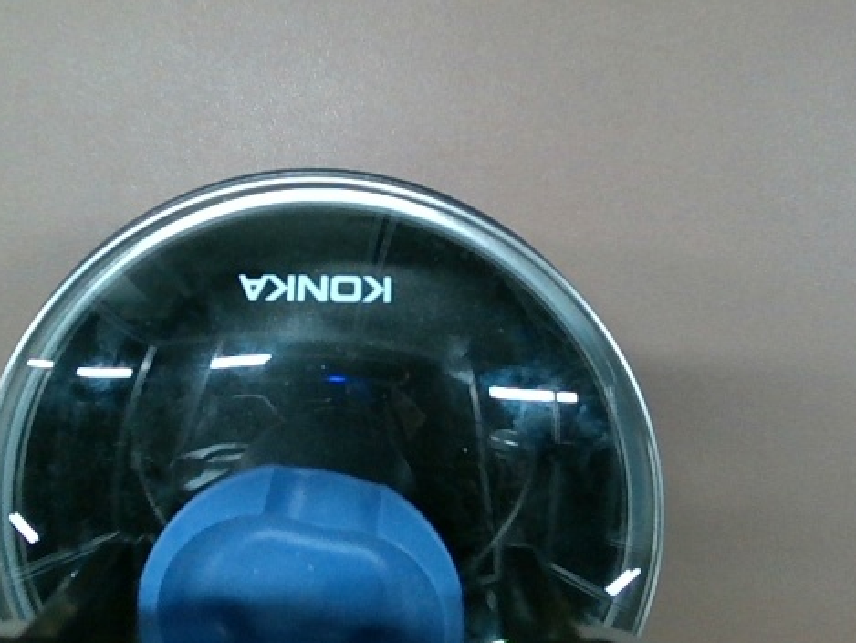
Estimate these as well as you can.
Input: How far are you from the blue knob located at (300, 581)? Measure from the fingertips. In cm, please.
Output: 3.4 cm
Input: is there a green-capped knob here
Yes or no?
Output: no
